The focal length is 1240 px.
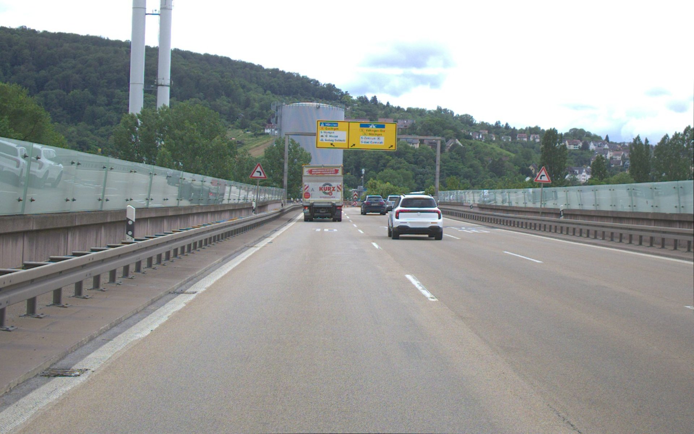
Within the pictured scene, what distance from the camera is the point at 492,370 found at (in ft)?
36.4

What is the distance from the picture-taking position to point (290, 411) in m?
8.92

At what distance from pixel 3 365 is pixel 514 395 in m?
4.32

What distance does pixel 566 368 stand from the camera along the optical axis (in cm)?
1132

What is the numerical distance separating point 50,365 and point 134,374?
2.42ft

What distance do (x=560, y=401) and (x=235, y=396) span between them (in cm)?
249

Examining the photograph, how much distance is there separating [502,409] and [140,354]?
4.27 metres

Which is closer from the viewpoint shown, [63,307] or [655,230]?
[63,307]

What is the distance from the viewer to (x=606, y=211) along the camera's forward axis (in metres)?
50.9

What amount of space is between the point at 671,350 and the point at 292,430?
19.4 ft

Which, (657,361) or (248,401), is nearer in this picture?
(248,401)

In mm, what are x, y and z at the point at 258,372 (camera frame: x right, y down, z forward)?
(-756, 1393, 10850)

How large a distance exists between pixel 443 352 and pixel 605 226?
33.1 m

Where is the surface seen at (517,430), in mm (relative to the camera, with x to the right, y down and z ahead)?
(1153, 1442, 8254)

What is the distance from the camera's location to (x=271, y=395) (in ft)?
31.4

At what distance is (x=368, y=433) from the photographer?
809 cm

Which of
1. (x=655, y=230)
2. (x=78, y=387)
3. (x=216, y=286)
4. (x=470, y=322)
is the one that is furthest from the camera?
(x=655, y=230)

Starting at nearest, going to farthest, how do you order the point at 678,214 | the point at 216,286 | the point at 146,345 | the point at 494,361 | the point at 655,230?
the point at 494,361 → the point at 146,345 → the point at 216,286 → the point at 655,230 → the point at 678,214

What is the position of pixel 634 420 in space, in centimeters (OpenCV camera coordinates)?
(202, 144, 866)

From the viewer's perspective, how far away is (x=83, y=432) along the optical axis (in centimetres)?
802

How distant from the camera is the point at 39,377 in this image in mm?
10083

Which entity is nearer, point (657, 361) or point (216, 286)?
point (657, 361)

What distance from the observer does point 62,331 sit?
13177 millimetres
